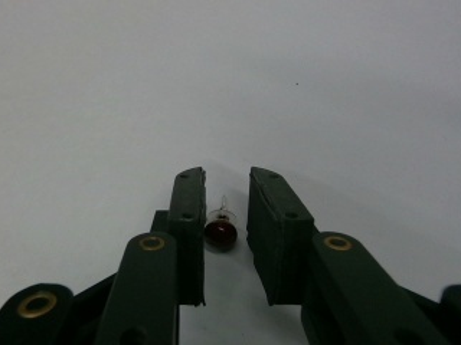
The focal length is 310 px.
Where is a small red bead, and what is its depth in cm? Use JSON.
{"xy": [219, 233], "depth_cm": 10.9}
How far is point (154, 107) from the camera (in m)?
0.140
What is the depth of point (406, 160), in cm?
12.1
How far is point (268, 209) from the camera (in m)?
0.077
